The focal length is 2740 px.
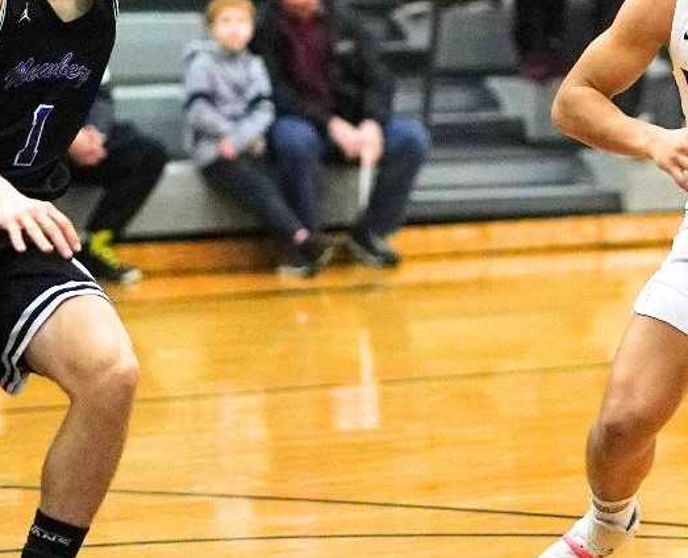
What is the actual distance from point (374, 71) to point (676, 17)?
23.6 feet

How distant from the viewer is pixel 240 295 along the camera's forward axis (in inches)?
475

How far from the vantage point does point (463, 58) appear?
48.6 feet

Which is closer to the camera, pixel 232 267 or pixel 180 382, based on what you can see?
pixel 180 382

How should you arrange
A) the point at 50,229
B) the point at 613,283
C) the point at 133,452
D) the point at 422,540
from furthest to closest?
the point at 613,283, the point at 133,452, the point at 422,540, the point at 50,229

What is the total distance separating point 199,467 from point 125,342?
2582mm

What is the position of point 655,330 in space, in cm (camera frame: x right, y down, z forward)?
(65, 11, 574)

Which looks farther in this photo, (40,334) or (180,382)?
(180,382)

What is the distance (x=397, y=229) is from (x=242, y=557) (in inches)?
267

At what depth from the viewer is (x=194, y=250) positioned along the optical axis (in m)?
12.9

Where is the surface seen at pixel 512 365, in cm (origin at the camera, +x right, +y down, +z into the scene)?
(61, 31, 998)

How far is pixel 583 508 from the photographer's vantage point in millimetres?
7189

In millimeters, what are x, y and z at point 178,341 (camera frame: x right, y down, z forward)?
(-637, 240, 10567)

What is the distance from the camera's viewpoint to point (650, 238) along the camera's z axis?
1410 cm

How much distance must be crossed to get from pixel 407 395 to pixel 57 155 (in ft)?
12.4

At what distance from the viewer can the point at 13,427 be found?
868cm

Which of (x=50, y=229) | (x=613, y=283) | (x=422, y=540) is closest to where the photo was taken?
(x=50, y=229)

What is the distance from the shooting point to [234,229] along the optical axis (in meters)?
13.0

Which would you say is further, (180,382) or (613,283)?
(613,283)

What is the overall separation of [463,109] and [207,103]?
2287 mm

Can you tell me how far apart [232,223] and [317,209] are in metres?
0.42

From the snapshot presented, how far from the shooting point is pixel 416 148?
13.0 m

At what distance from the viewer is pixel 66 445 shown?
5.28 metres
